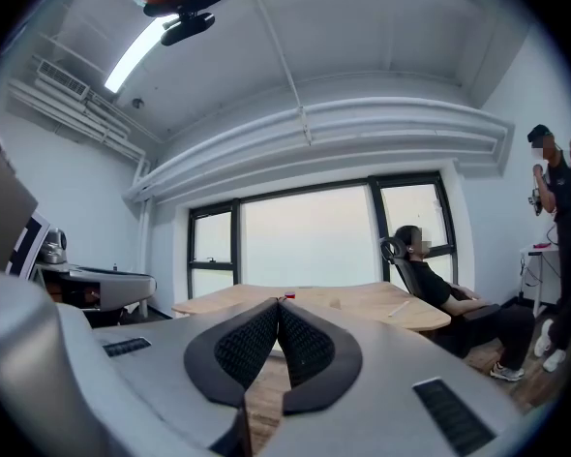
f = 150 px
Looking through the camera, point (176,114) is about 1.61 metres away.
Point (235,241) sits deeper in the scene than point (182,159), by 0.55 metres.
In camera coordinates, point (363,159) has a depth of 1.22 metres.
